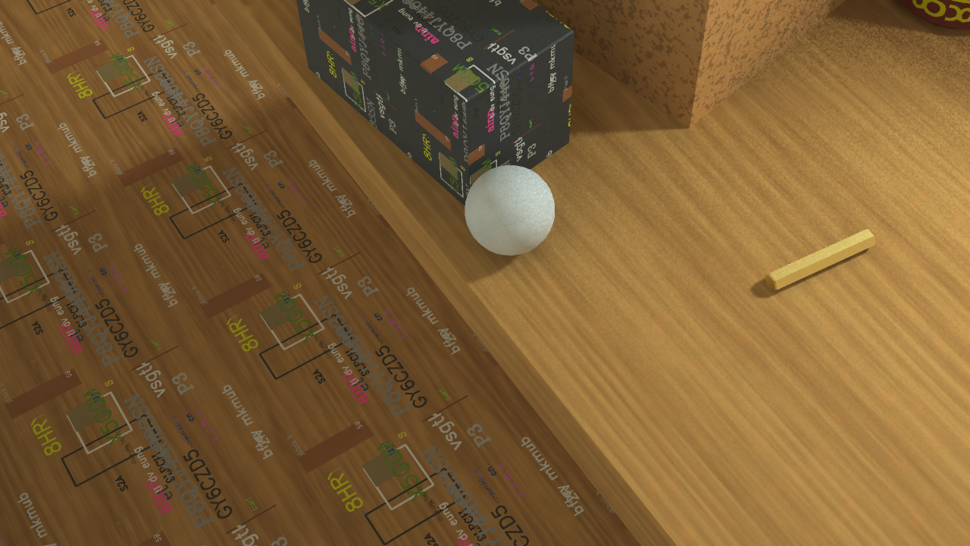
1. How far away does the box located at (449, 78) sit from the point where this was shot (millimetres)? No need to be exact. Just the number.
551
2. What's the range from the camera to pixel (937, 42) (millimetres)? No need to be exact. Just the number.
661
3. Depth reading at pixel (132, 471) (millimetres)? No need to be exact. Just the number.
1387
4. What's the z-distance of the ball located at (509, 210) from the camera (millimetres)? No need to be exact. Just the number.
556
5. For this image, determine the depth of pixel (768, 460). (in millimetres) No need to be exact. Just the number.
523
6. Estimate the true distance between pixel (768, 460) and the ball located at (509, 210). (in millimetres) No need to be exact. Just the number.
149
